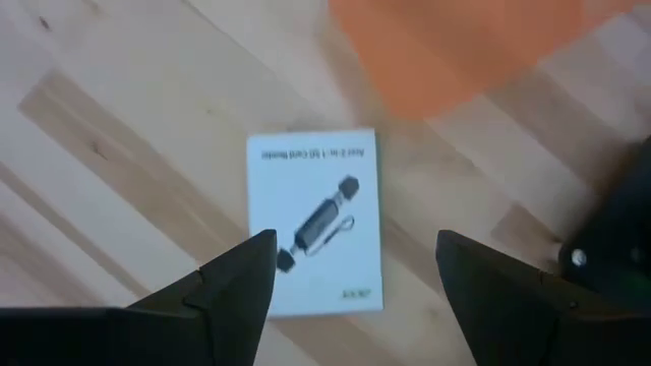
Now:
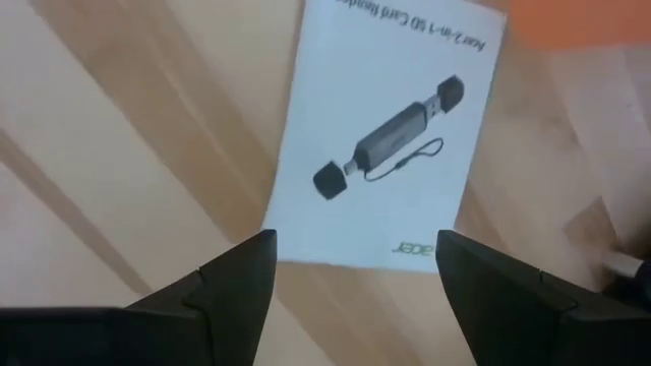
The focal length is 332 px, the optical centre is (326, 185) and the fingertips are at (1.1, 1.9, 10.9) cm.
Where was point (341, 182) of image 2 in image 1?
[290, 260]
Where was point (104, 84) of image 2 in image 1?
[154, 222]
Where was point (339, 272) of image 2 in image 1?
[302, 321]
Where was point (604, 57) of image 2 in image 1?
[475, 107]
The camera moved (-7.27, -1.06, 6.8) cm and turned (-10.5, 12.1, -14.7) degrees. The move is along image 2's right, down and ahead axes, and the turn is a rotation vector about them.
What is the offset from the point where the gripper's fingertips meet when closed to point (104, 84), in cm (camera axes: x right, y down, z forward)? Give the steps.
In image 1: (154, 222)
Lens distortion: small
With the camera's turn undone = (154, 222) rotated by (10.5, -12.1, 14.7) degrees = (55, 100)
Shift in x = 55 − 104 = -49 px
Pixels from centre = 55 − 326 = -271 px
Depth = (focal length × move right − pixels from centre × move ahead) ÷ shift = (332 × (-7.27) − (-271) × 6.8) ÷ (-49) = (-2413.64 − (-1842.8)) ÷ (-49) = -570.84 ÷ (-49) = 11.6 cm
Right of the camera ≈ -7.9 cm
Down from the camera ≈ -3.6 cm
Offset = (right, down, depth) − fingertips = (-7.9, -3.6, 11.6) − (1.1, 1.9, 10.9) = (-9.0, -5.5, 0.7) cm
Is that point where the fingertips would close? no
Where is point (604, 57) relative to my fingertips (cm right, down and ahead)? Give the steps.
In image 1: (475, 107)
Lens distortion: small
With the camera's turn undone = (475, 107) rotated by (10.5, -12.1, 14.7) degrees = (424, 80)
Shift in x = 424 − 604 = -180 px
Pixels from centre = 424 − 326 = 98 px
Depth = (focal length × move right − pixels from centre × move ahead) ÷ shift = (332 × (-7.27) − 98 × 6.8) ÷ (-180) = (-2413.64 − 666.4) ÷ (-180) = -3080.04 ÷ (-180) = 17.1 cm
Right of the camera ≈ 14.5 cm
Down from the camera ≈ -6.7 cm
Offset = (right, down, depth) − fingertips = (14.5, -6.7, 17.1) − (1.1, 1.9, 10.9) = (13.4, -8.6, 6.2) cm
Is that point where the fingertips would close? no
